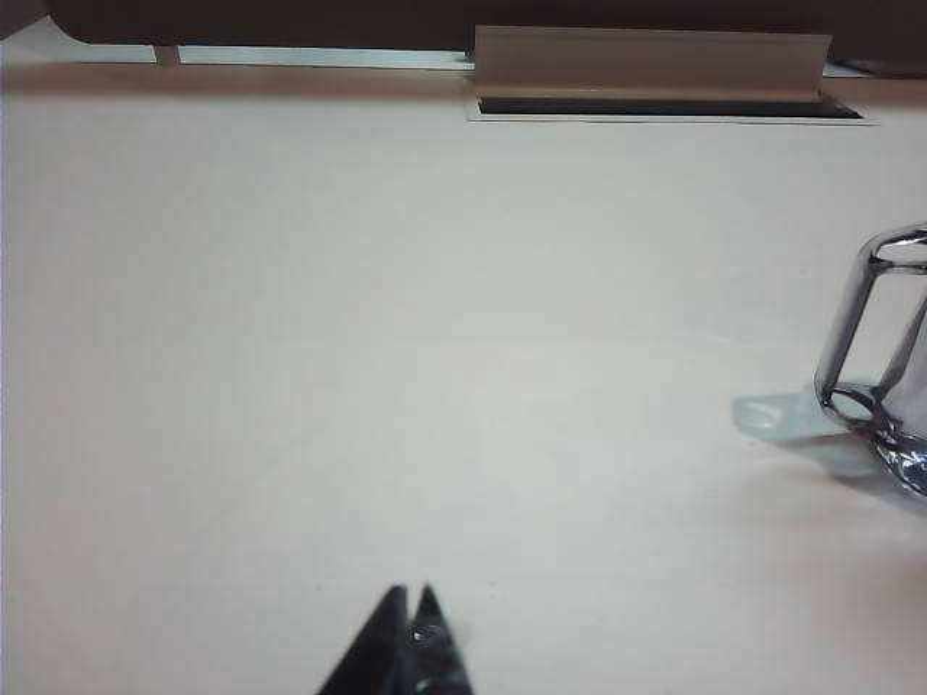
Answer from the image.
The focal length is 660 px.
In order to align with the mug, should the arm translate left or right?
Right.
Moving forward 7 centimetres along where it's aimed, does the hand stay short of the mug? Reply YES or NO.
YES.
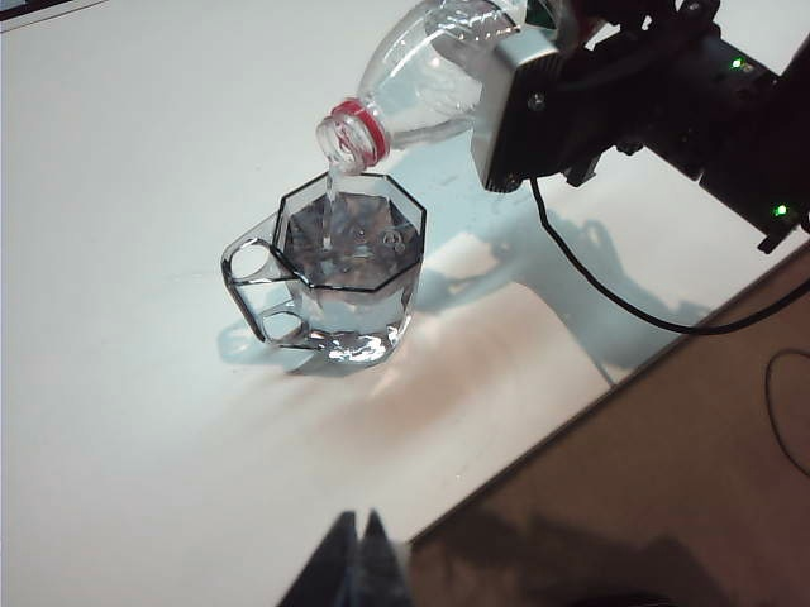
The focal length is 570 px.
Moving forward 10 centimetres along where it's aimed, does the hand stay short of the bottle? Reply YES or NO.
YES.
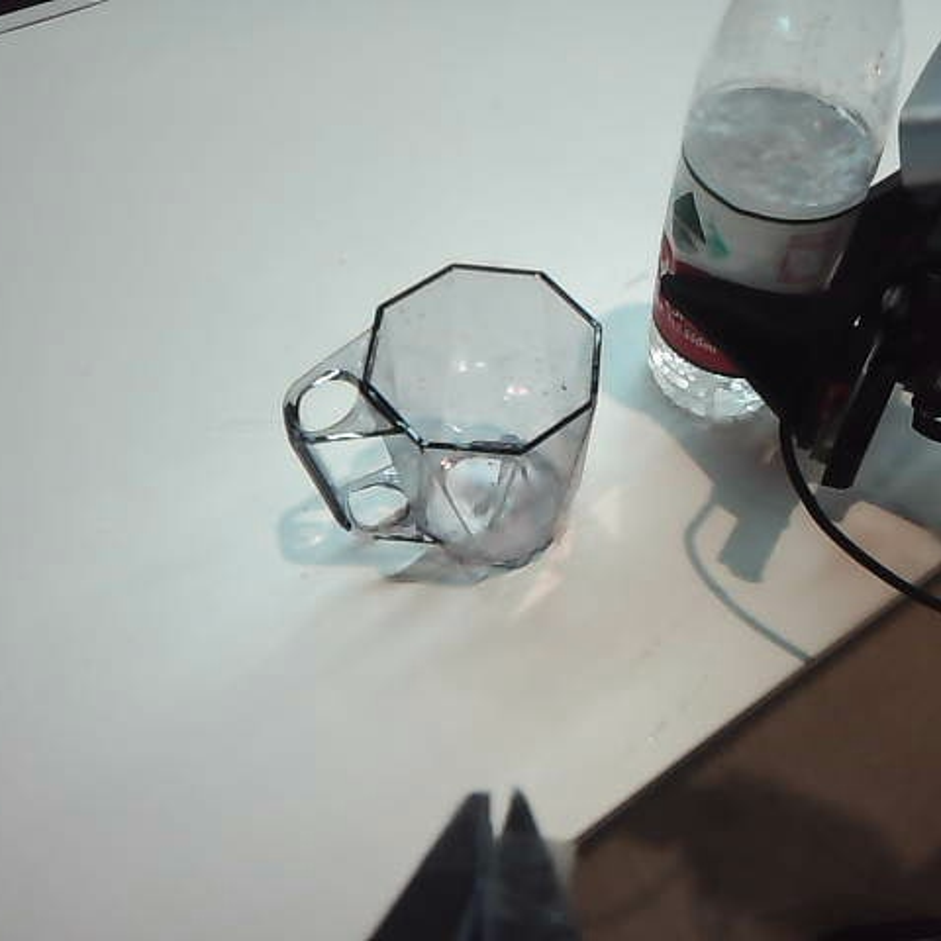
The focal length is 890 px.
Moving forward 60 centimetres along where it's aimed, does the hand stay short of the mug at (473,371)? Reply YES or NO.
NO.
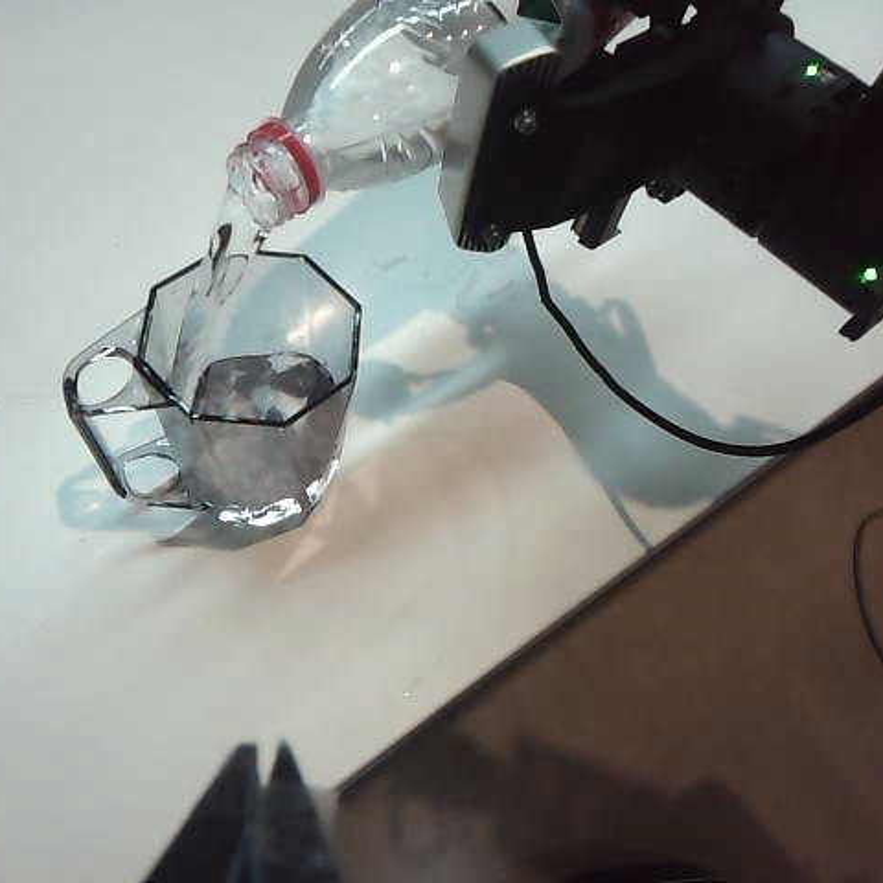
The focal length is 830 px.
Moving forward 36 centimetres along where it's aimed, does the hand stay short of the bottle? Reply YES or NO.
NO.
